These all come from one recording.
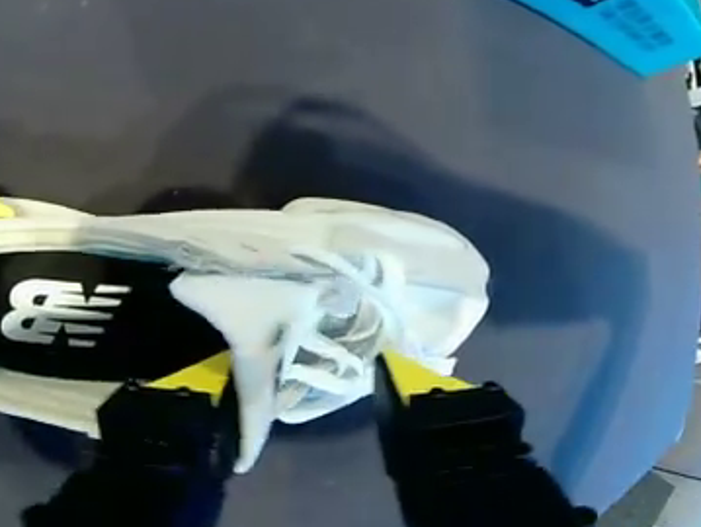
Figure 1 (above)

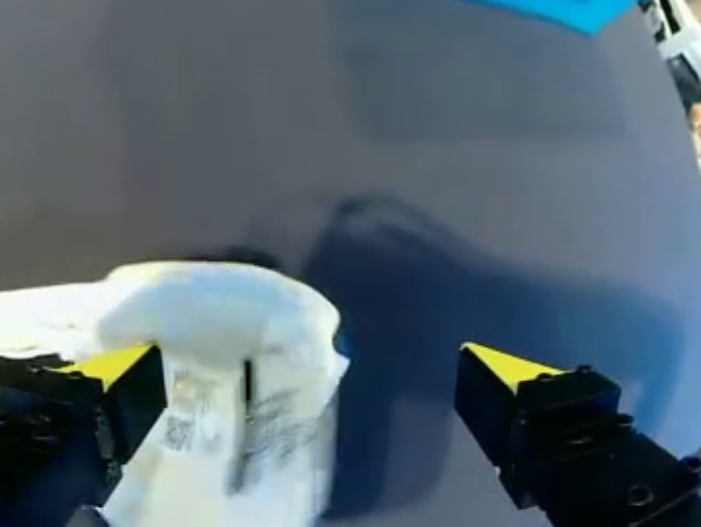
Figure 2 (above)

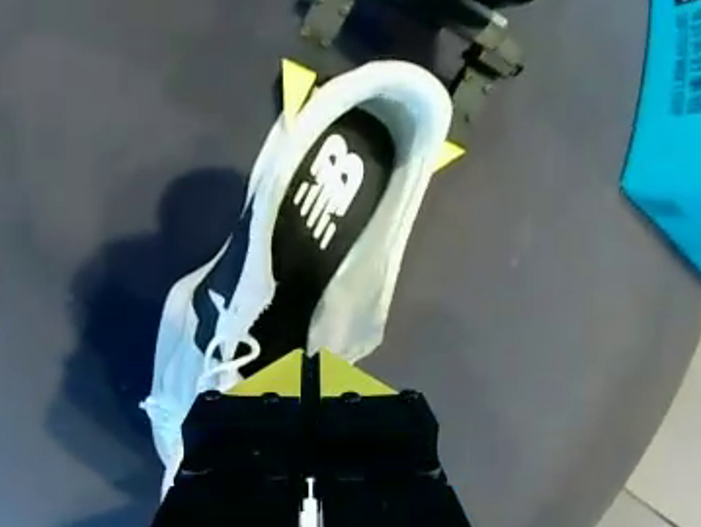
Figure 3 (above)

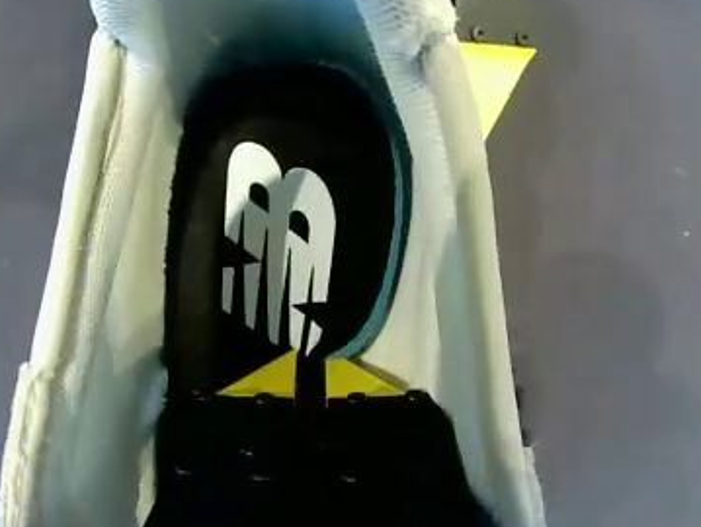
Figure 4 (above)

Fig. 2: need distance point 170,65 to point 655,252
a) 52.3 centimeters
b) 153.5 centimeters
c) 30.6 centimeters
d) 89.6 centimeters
a) 52.3 centimeters
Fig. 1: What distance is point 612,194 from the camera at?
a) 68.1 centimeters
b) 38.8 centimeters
b) 38.8 centimeters
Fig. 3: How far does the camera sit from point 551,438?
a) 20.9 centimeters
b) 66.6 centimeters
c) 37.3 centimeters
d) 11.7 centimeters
c) 37.3 centimeters
